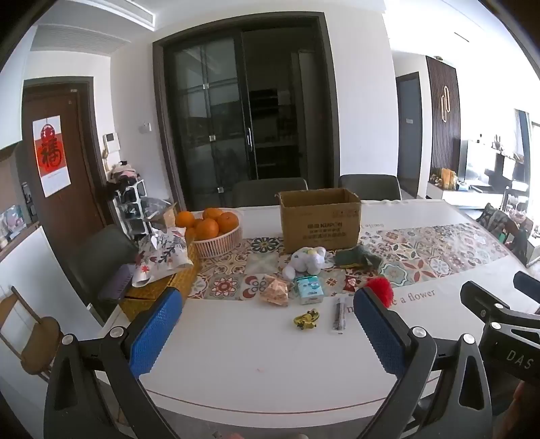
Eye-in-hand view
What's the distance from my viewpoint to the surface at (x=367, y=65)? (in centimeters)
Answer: Approximately 118.7 centimeters.
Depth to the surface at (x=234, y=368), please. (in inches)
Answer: Approximately 12.5 inches.
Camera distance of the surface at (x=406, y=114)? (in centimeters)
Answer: Approximately 270.1 centimeters.
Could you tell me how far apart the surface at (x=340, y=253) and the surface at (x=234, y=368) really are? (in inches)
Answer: Approximately 16.6 inches.
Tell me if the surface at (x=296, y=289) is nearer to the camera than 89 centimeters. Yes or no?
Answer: Yes.
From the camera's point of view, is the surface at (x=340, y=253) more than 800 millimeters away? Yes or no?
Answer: No.
